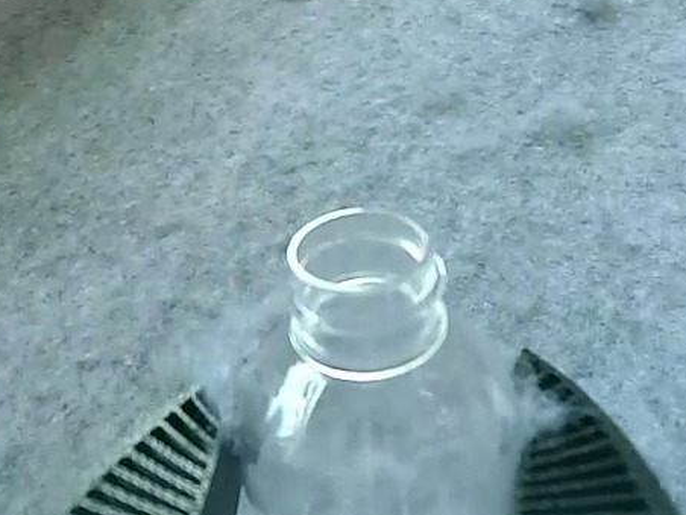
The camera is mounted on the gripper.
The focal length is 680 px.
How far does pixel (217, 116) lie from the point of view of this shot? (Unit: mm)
331 millimetres.
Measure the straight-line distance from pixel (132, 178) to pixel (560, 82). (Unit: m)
0.194 metres.
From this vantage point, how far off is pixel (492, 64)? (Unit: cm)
31.9 centimetres.
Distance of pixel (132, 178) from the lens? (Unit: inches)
12.3 inches.
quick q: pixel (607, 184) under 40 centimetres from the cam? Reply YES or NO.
YES.
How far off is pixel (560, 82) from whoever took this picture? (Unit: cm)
30.3 centimetres.
